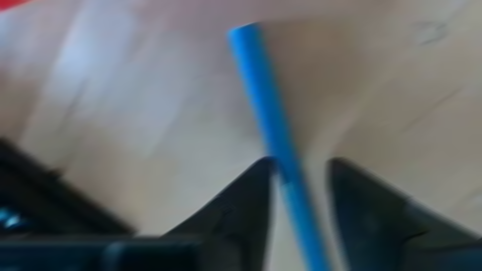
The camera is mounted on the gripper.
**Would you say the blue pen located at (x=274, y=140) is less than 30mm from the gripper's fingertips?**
yes

